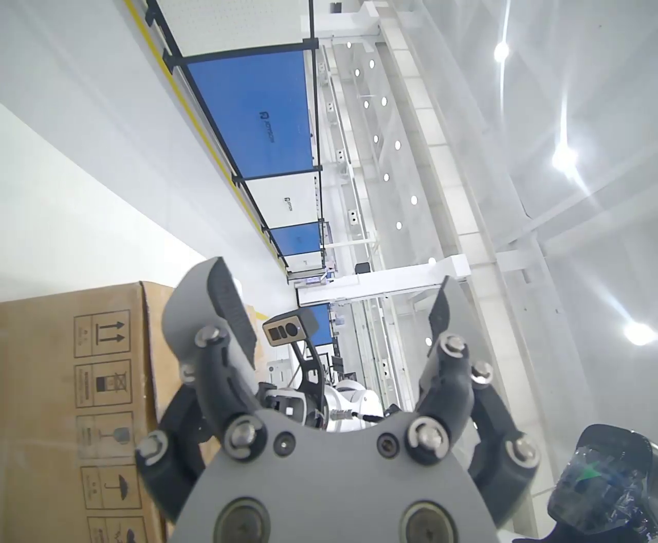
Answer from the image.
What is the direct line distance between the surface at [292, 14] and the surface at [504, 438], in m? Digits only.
2.48
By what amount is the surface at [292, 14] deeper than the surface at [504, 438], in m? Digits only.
1.58
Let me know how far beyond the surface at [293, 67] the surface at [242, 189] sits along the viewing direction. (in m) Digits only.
1.38
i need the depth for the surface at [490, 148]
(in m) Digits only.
4.30
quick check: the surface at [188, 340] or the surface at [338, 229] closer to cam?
surface at [188, 340]
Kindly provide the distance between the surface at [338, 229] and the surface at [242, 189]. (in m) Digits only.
3.86
